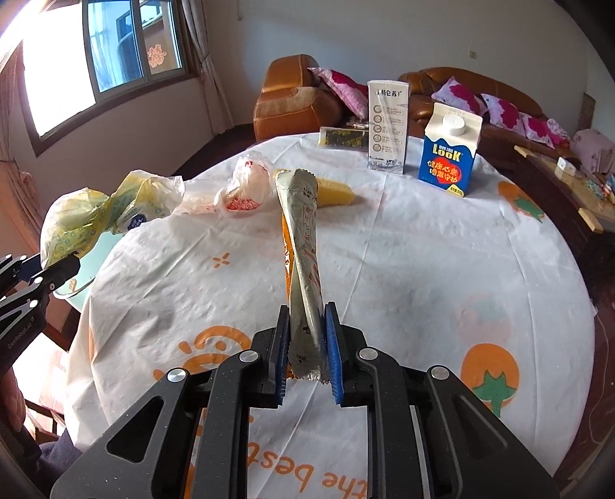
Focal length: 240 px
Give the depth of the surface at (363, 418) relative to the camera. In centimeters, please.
about 11.2 centimeters

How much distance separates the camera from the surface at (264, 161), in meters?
about 0.263 meters

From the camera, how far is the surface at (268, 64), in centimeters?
about 193.9 centimeters

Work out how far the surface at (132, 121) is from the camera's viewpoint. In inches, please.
about 45.4 inches

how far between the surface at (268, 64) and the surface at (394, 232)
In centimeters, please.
about 266.8 centimeters

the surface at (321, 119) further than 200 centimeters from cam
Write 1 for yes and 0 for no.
0

